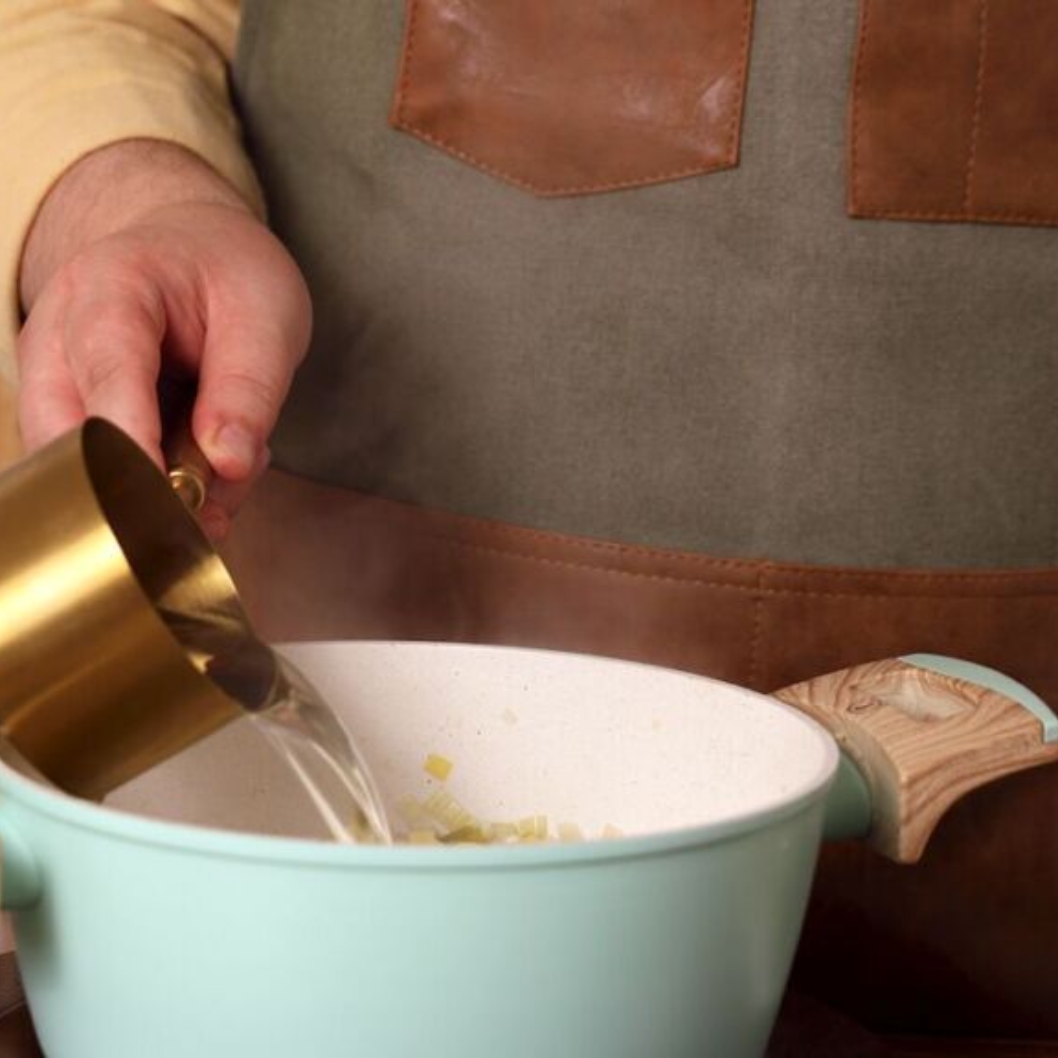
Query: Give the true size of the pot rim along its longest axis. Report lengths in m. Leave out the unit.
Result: 0.194
